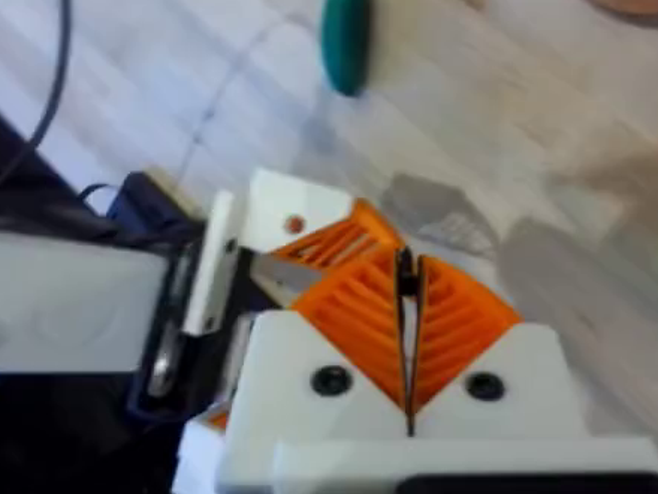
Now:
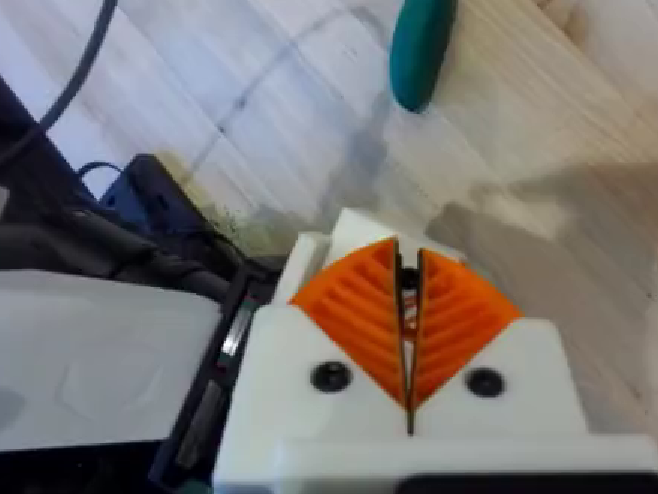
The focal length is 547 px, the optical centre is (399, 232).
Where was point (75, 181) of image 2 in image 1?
[79, 203]
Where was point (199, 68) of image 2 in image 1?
[170, 89]
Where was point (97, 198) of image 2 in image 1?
[102, 215]
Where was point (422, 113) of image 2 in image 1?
[359, 96]
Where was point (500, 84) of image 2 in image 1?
[422, 59]
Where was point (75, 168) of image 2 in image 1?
[78, 192]
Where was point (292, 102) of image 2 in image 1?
[250, 106]
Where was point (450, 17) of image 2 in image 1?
[370, 7]
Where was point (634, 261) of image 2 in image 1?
[563, 199]
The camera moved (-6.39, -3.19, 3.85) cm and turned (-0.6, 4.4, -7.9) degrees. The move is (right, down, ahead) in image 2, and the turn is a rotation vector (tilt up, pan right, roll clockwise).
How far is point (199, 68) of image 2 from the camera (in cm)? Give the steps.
In image 1: (170, 89)
Lens distortion: small
Without the rotation = (170, 89) rotated by (0.6, -4.4, 7.9) degrees = (142, 44)
Parallax in x = 142 − 199 = -57 px
Pixels from centre = 142 − 399 = -257 px
Depth = (focal length × move right − pixels from centre × move ahead) / parallax = (547 × (-6.39) − (-257) × 3.85) / (-57) = (-3495.33 − (-989.45)) / (-57) = -2505.88 / (-57) = 44.0 cm
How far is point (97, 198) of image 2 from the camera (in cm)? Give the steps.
In image 1: (102, 215)
Lens distortion: small
Without the rotation = (102, 215) rotated by (0.6, -4.4, 7.9) degrees = (51, 163)
Parallax in x = 51 − 97 = -46 px
Pixels from centre = 51 − 399 = -348 px
Depth = (focal length × move right − pixels from centre × move ahead) / parallax = (547 × (-6.39) − (-348) × 3.85) / (-46) = (-3495.33 − (-1339.8)) / (-46) = -2155.53 / (-46) = 46.9 cm
